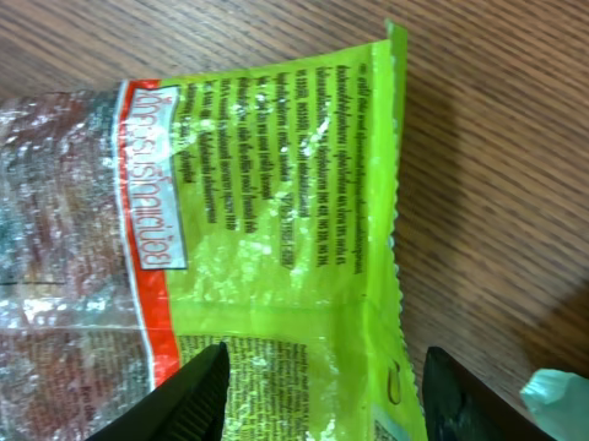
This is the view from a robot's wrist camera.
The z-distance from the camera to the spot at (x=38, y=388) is 12.3 centimeters.
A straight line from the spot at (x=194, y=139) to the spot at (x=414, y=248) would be 6.7 centimeters long.
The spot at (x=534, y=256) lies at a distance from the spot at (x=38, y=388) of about 14.8 centimeters.
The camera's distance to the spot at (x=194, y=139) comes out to 9.4 centimeters.
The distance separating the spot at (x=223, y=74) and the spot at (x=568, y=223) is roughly 9.9 centimeters.
